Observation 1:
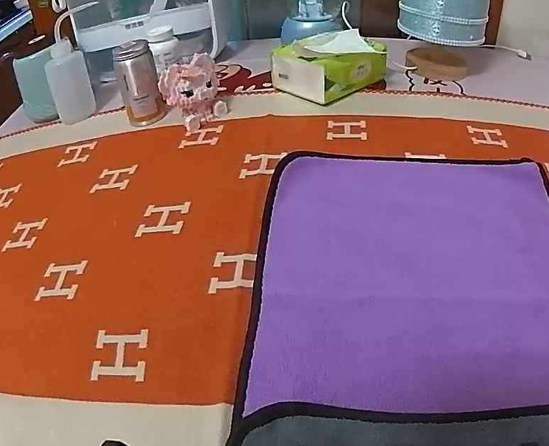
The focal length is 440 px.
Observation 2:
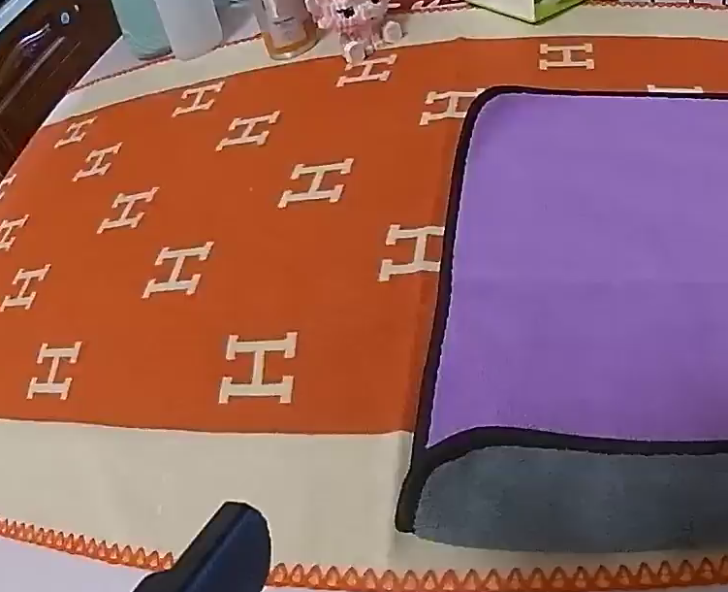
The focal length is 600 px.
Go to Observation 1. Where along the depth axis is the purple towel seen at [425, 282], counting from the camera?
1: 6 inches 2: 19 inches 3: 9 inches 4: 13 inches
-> 4: 13 inches
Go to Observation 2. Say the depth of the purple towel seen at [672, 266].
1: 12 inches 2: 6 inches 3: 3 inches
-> 1: 12 inches
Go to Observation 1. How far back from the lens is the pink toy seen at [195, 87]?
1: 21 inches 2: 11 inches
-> 1: 21 inches
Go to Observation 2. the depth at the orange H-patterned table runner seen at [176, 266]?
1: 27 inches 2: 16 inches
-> 2: 16 inches
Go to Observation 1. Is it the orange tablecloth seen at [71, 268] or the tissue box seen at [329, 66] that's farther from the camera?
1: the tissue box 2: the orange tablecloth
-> 1: the tissue box
